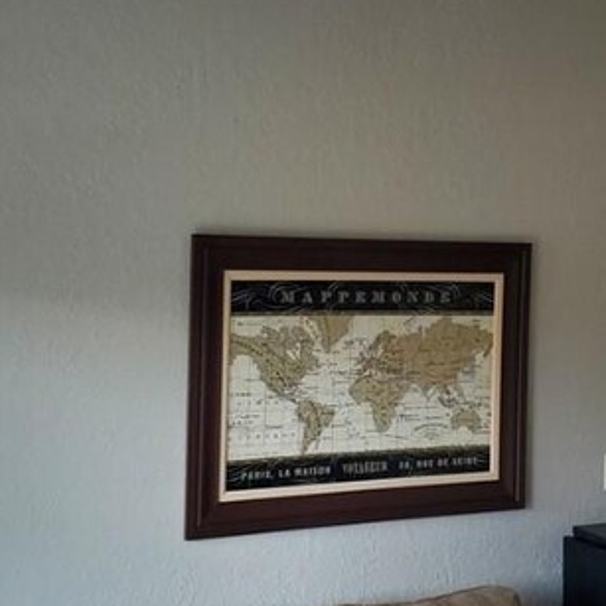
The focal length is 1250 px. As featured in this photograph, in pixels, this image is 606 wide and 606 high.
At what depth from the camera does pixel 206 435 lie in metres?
3.31

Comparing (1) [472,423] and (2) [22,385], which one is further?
(1) [472,423]

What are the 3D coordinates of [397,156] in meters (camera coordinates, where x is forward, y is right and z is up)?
(3.54, 0.27, 0.41)

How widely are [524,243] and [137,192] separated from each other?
3.93 ft

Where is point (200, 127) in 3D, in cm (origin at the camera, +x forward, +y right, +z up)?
(328, -27, 46)

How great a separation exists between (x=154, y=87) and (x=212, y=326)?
0.63 meters

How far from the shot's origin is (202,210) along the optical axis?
329 cm

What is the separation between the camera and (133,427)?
10.6 feet

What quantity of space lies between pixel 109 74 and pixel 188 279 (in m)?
0.56

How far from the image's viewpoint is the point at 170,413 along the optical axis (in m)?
3.28

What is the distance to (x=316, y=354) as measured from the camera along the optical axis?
3440 mm

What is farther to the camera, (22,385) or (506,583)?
(506,583)

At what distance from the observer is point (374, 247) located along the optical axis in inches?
137

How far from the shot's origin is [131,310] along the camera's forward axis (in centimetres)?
322

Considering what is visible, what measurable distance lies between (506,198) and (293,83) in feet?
2.49

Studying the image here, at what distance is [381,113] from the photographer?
3508 millimetres

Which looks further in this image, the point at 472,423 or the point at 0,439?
the point at 472,423

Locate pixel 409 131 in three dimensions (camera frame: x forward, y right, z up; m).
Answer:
(3.55, 0.30, 0.49)

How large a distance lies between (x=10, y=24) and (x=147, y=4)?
352mm

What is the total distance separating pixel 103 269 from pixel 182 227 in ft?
0.78

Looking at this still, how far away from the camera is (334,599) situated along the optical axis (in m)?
3.51
